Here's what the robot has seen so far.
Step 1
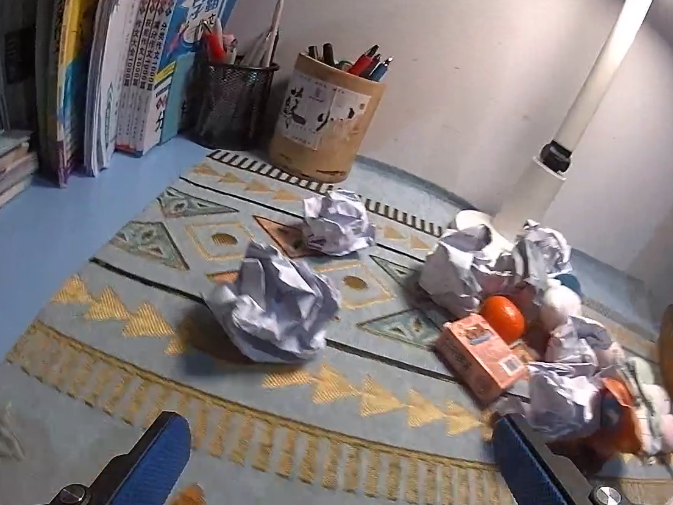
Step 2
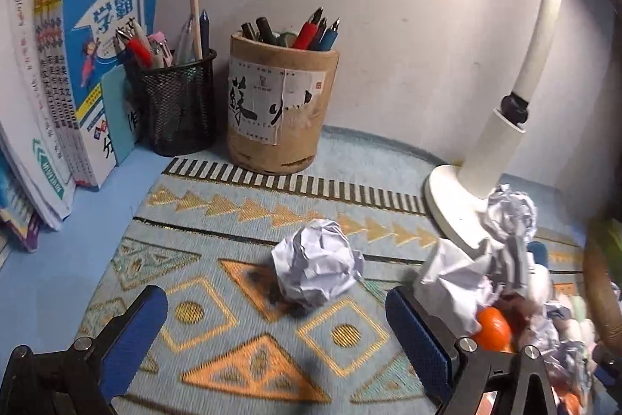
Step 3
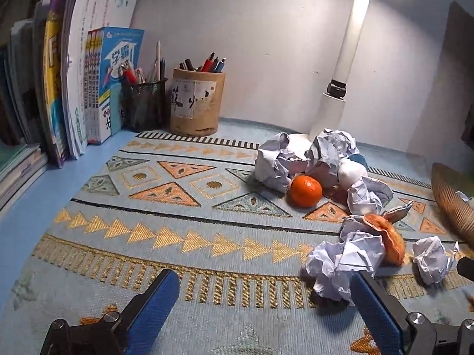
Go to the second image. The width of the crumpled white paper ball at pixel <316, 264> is 49 mm.
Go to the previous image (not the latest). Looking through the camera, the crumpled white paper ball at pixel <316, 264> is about 138 mm away.
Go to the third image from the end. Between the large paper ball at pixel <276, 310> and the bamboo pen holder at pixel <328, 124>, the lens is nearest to the large paper ball.
